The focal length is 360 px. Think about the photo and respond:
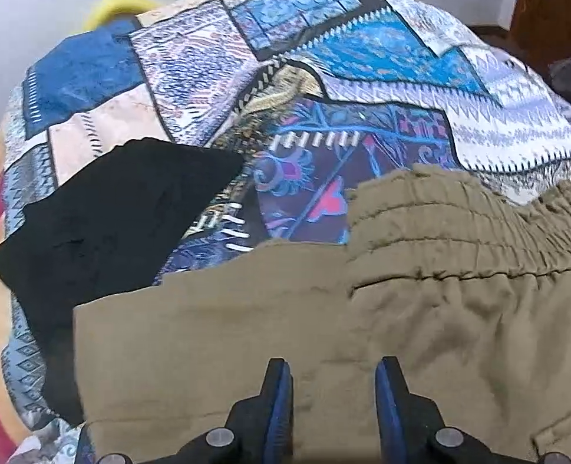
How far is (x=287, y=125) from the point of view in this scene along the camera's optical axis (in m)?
0.249

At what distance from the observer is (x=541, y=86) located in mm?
402

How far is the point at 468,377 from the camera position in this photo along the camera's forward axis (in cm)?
11.1

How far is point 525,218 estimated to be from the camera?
16.6 cm

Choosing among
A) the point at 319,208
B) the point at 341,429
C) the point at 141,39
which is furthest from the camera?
the point at 141,39

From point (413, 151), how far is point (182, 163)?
0.221 meters

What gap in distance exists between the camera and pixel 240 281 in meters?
0.164

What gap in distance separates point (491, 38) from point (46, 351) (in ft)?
8.087

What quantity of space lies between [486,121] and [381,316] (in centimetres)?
31.9

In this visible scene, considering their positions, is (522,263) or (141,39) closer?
(522,263)

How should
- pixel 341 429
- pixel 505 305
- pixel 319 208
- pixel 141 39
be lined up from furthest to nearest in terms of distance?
pixel 141 39, pixel 319 208, pixel 505 305, pixel 341 429

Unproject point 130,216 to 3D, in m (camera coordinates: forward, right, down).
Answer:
(0.339, -0.155, -0.019)

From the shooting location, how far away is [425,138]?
299mm

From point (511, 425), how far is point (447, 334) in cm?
4.4

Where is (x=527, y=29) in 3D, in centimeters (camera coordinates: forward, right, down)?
(158.6, 138.5, -131.0)

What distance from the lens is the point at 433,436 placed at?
0.070 m

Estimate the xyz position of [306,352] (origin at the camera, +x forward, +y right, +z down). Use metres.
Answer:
(0.131, 0.008, 0.045)

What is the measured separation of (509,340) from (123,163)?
1.379 feet

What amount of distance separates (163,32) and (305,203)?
1.585 ft

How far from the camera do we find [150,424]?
0.389ft

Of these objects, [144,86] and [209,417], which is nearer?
[209,417]

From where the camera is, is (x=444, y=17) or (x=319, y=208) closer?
(x=319, y=208)

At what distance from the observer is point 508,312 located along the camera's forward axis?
12.8 cm
